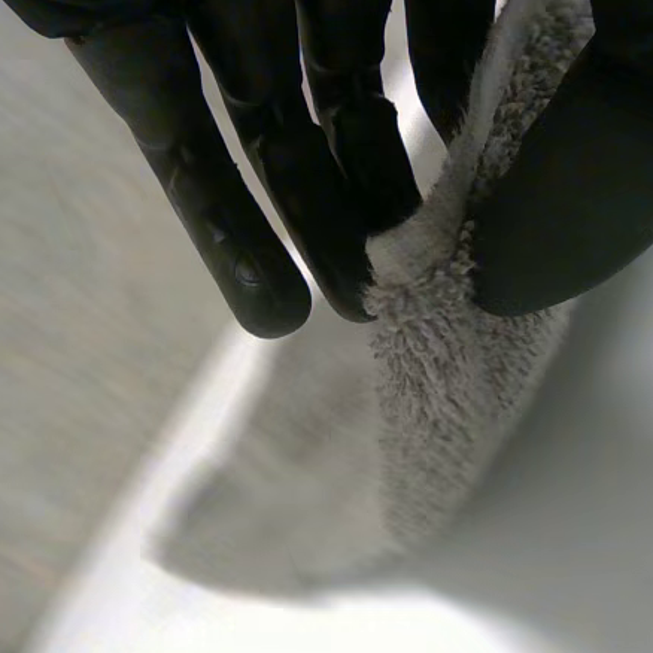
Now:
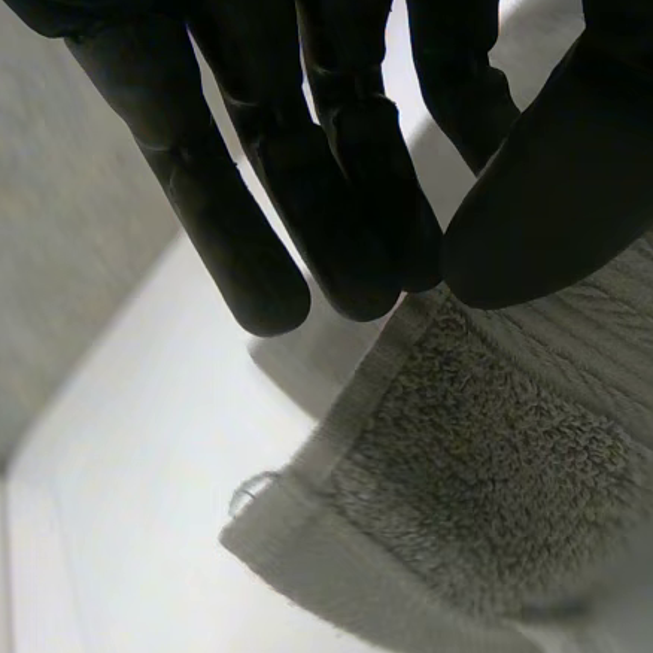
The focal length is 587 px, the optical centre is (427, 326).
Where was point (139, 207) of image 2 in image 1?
[159, 347]
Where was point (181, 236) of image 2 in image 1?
[205, 372]
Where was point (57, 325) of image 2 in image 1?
[76, 487]
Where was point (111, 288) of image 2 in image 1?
[133, 438]
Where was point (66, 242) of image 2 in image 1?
[83, 394]
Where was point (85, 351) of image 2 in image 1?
[109, 512]
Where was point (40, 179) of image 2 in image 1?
[54, 331]
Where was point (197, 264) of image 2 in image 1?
[222, 400]
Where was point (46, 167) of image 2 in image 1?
[60, 318]
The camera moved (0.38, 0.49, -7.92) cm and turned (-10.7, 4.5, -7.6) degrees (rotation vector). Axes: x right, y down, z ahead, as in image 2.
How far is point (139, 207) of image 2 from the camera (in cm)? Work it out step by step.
Same point in image 1: (159, 347)
Lens distortion: small
With the camera's turn undone = (159, 347) rotated by (10.7, -4.5, 7.6) degrees = (103, 194)
Shift in x = 103 − 139 = -36 px
Pixels from centre = 103 − 427 = -324 px
Depth = (focal length × move right − pixels from centre × move ahead) / shift = (587 × 0.38 − (-324) × (-7.92)) / (-36) = (223.06 − 2566.08) / (-36) = -2343.02 / (-36) = 65.1 cm
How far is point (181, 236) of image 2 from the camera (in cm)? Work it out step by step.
Same point in image 1: (205, 372)
Lens distortion: small
With the camera's turn undone = (205, 372) rotated by (10.7, -4.5, 7.6) degrees = (152, 228)
Shift in x = 152 − 181 = -29 px
Pixels from centre = 152 − 427 = -275 px
Depth = (focal length × move right − pixels from centre × move ahead) / shift = (587 × 0.38 − (-275) × (-7.92)) / (-29) = (223.06 − 2178) / (-29) = -1954.94 / (-29) = 67.4 cm
